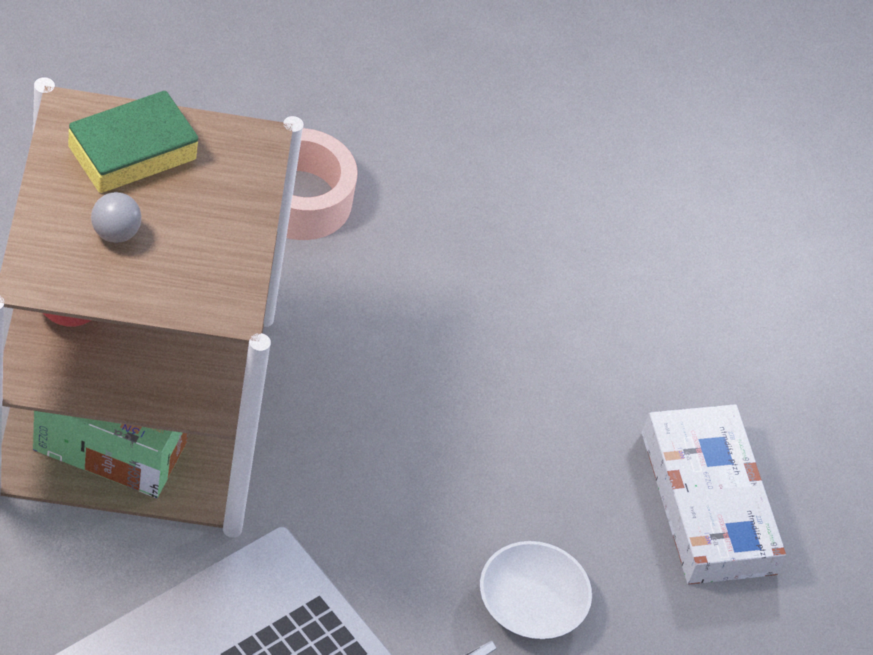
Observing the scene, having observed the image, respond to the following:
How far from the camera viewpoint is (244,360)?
236.3 cm

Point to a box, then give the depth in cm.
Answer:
[713, 494], 248.5 cm

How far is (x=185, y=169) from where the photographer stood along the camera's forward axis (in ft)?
7.550

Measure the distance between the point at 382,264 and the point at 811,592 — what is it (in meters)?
0.545

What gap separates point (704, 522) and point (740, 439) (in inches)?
4.23

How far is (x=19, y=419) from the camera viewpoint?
8.081 feet

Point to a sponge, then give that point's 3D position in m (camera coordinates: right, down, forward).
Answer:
(132, 141), at (-0.265, -0.162, 2.272)

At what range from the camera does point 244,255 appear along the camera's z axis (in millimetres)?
2252

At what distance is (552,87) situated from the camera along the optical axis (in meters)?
2.827

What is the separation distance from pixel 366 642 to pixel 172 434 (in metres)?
0.259

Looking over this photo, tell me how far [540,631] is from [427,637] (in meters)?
0.105

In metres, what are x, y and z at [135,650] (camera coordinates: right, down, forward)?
(-0.268, 0.288, 2.323)

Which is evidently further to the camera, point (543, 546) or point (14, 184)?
point (14, 184)

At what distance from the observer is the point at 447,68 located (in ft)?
9.261

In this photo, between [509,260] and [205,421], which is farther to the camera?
[509,260]

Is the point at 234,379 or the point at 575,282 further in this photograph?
the point at 575,282

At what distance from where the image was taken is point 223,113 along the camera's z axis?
2347mm

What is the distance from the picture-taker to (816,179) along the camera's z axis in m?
2.801

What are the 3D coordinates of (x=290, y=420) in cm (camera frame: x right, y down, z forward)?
(-14.0, 8.9, 251.3)
